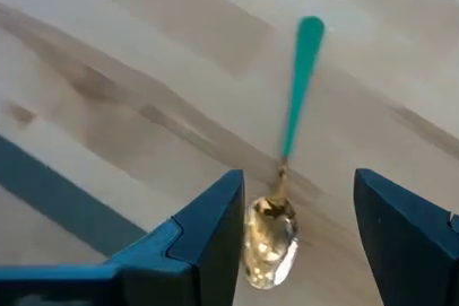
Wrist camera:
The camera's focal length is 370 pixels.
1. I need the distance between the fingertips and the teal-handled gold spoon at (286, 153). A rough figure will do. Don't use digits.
five inches
